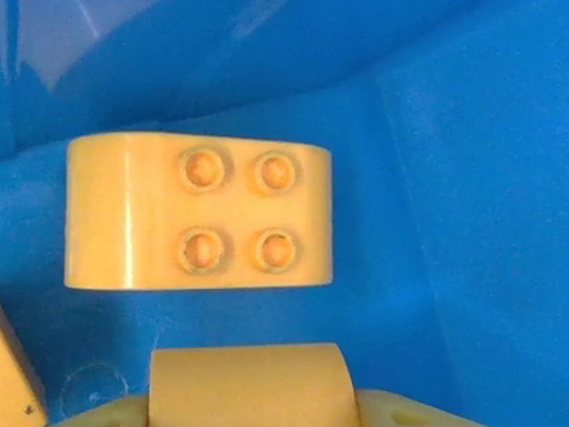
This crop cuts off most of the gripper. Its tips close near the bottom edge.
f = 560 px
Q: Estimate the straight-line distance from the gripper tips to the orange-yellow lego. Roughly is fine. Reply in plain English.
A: approx 1cm
